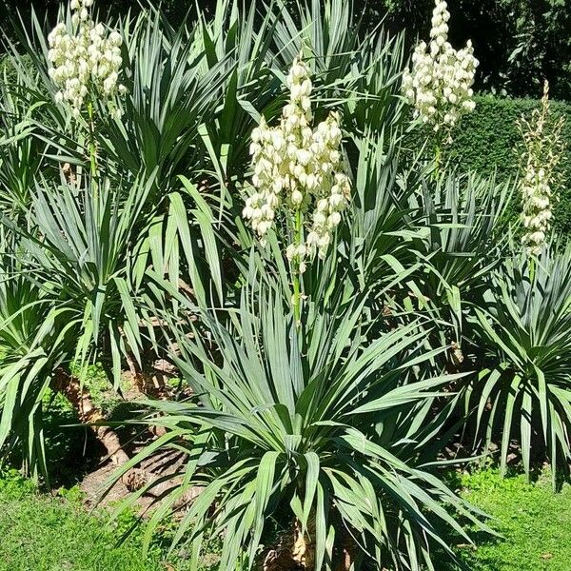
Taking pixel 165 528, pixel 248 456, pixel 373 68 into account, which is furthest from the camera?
pixel 373 68

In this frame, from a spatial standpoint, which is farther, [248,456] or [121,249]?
[121,249]

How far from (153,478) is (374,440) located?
1.33 metres

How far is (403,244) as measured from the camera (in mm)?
4133

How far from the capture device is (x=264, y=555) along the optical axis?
11.0 ft

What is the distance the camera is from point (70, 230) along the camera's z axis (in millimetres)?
3760

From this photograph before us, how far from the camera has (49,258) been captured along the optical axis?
379 centimetres

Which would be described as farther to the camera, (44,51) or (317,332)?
(44,51)

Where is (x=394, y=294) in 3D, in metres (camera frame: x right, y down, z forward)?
(0.55, 0.05, 4.29)

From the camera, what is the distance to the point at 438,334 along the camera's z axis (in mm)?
4363

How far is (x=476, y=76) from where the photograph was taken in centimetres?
1512

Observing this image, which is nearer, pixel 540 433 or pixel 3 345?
pixel 3 345

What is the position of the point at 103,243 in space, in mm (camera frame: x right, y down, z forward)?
(-793, -184, 3689)

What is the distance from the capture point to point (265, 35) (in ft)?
16.5

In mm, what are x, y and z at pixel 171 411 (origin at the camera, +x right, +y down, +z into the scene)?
(-380, 421, 2832)

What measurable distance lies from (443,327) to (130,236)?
65.8 inches

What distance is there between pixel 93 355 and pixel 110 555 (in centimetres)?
88

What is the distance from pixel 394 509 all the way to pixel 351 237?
4.26ft

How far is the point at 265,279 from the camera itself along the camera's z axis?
3312mm

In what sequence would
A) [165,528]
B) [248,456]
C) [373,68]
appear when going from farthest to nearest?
[373,68] > [165,528] > [248,456]

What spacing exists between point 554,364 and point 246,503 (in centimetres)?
236

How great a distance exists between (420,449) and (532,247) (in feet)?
5.25

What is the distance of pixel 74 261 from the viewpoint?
361 centimetres
